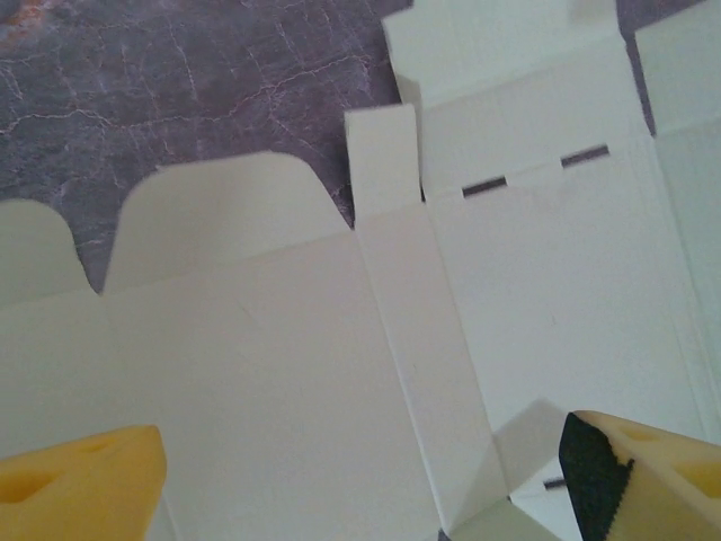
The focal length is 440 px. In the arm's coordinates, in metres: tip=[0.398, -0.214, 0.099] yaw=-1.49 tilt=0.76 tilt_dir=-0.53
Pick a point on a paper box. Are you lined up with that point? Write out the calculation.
Paper box: at (372, 382)
Going straight down, the gripper lands at: (256, 393)
Error right in the picture ≈ 0.049 m
Error up in the picture ≈ 0.002 m
Picture right, in the arm's axes = (cos(yaw), sin(yaw)) = (cos(-1.49), sin(-1.49)) = (0.081, -0.997)
Picture up, in the arm's axes = (-sin(yaw), cos(yaw)) = (0.997, 0.081)
Move = error right · picture right + error up · picture up = 0.049 · (0.081, -0.997) + 0.002 · (0.997, 0.081) = (0.006, -0.049) m
Goal = tip + move = (0.398, -0.214) + (0.006, -0.049) = (0.404, -0.263) m
Length of the move = √(0.006² + (-0.049)²) = 0.049 m
Lined up (within 0.02 m)? 0.049 ≥ 0.02, so no
